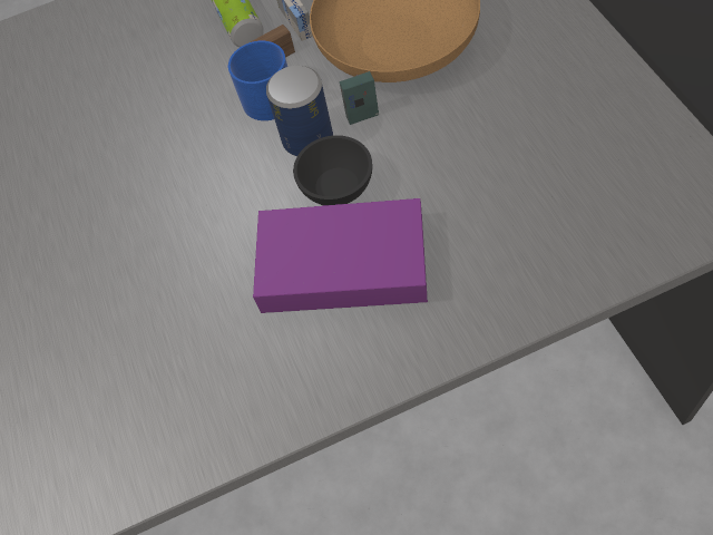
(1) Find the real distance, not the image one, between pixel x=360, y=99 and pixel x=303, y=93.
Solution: 10.3 centimeters
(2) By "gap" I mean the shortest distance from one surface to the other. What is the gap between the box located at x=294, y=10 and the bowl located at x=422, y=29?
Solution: 0.9 centimeters
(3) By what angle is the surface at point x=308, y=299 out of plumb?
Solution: 1 deg
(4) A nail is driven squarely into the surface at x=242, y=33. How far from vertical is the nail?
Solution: 89 deg
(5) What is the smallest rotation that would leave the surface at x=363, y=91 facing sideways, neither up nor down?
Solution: 0 deg
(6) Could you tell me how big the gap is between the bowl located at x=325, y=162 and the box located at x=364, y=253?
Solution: 0.5 centimeters
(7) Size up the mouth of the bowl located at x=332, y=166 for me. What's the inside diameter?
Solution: 9.5 centimeters
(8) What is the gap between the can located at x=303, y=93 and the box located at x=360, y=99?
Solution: 2.6 centimeters
